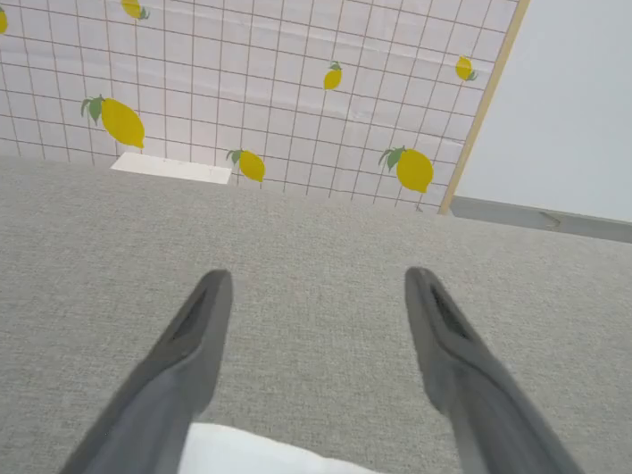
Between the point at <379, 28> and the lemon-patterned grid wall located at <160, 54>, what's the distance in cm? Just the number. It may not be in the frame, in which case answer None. 39.1
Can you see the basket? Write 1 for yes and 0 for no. 0
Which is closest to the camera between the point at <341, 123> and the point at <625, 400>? point at <625, 400>
